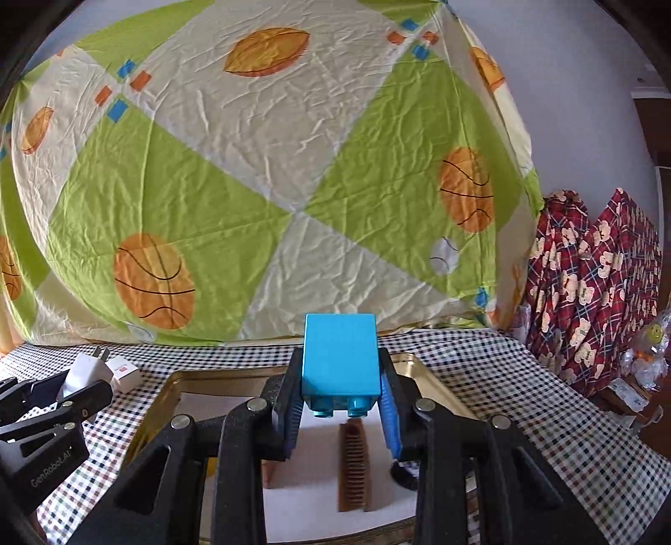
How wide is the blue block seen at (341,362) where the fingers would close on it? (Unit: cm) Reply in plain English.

Width-wise, the blue block seen at (341,362) comes in at 3.1 cm.

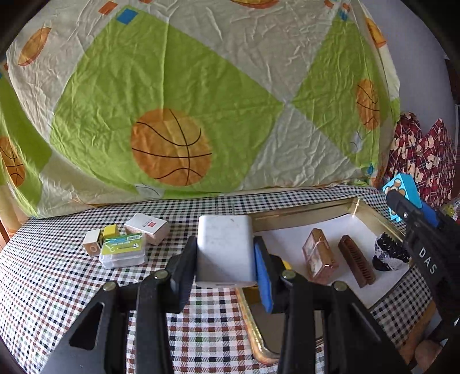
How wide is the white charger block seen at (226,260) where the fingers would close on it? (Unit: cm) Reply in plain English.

Width-wise, the white charger block seen at (226,260) comes in at 3.5 cm.

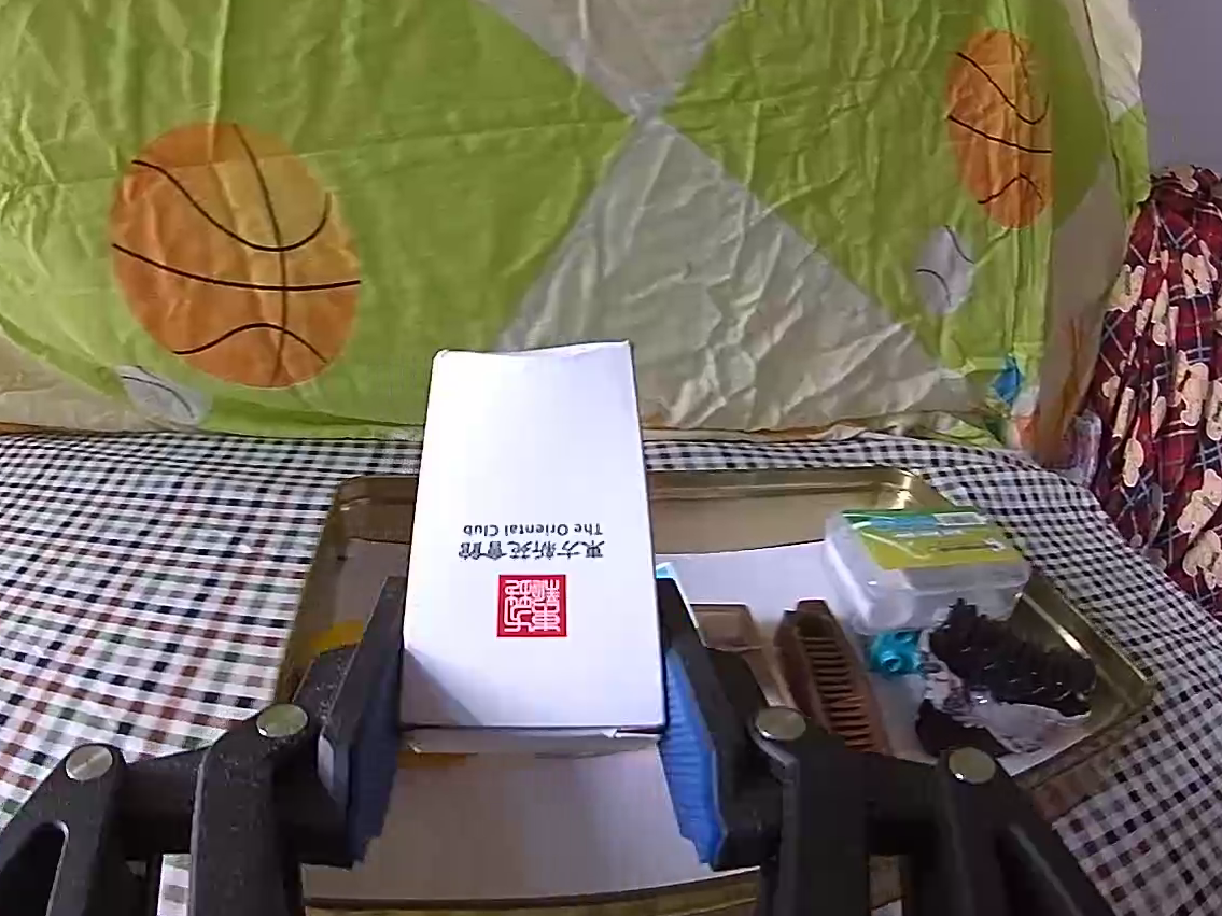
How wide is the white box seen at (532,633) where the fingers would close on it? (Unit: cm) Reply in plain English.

Width-wise, the white box seen at (532,633) comes in at 4.0 cm.

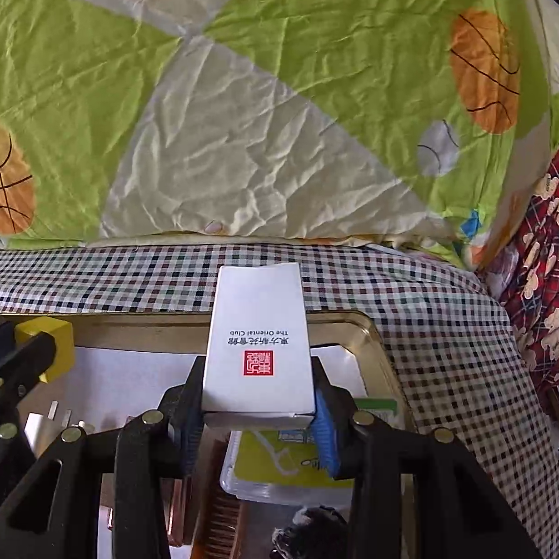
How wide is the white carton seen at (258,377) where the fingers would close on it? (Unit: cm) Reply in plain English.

Width-wise, the white carton seen at (258,377) comes in at 4.0 cm.

